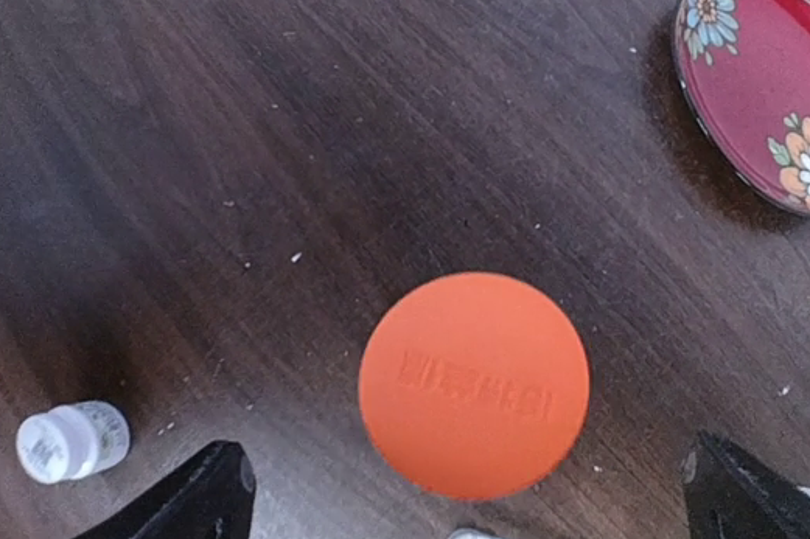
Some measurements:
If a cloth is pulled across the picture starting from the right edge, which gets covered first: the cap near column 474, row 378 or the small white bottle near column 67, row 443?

the cap

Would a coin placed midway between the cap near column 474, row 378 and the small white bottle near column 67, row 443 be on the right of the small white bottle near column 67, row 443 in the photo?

yes

